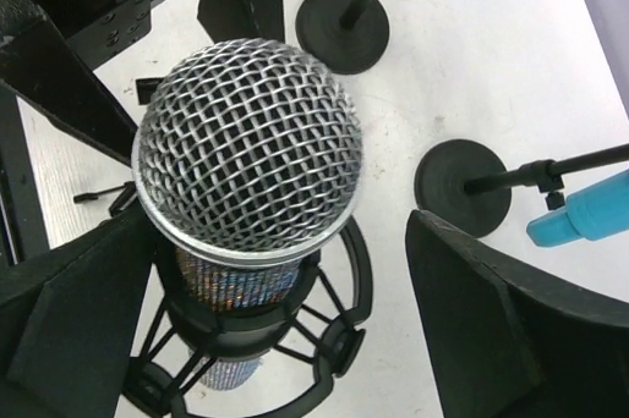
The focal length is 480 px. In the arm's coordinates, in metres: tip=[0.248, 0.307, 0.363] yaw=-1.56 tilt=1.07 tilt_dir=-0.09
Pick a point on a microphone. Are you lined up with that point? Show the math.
Microphone: at (247, 152)
Going straight down, the gripper lands at: (280, 220)
Error right in the image ≈ -0.015 m
Error up in the image ≈ 0.010 m
Image right, in the arm's axes = (cos(yaw), sin(yaw)) = (cos(-1.56), sin(-1.56)) = (0.011, -1.000)
Image up, in the arm's axes = (-sin(yaw), cos(yaw)) = (1.000, 0.011)
Move = error right · image right + error up · image up = -0.015 · (0.011, -1.000) + 0.010 · (1.000, 0.011) = (0.010, 0.015) m
Target = tip + move = (0.248, 0.307) + (0.010, 0.015) = (0.258, 0.322) m
Length of the move = √(0.010² + 0.015²) = 0.018 m
Lined up (within 0.02 m)? 0.018 < 0.02, so yes
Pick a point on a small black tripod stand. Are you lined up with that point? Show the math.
Small black tripod stand: at (465, 182)
Going straight down, the gripper lands at: (280, 220)
Error right in the image ≈ 0.267 m
Error up in the image ≈ 0.067 m
Image right, in the arm's axes = (cos(yaw), sin(yaw)) = (cos(-1.56), sin(-1.56)) = (0.011, -1.000)
Image up, in the arm's axes = (-sin(yaw), cos(yaw)) = (1.000, 0.011)
Move = error right · image right + error up · image up = 0.267 · (0.011, -1.000) + 0.067 · (1.000, 0.011) = (0.070, -0.266) m
Target = tip + move = (0.248, 0.307) + (0.070, -0.266) = (0.318, 0.041) m
Length of the move = √(0.070² + (-0.266)²) = 0.275 m
Lined up (within 0.02 m)? 0.275 ≥ 0.02, so no
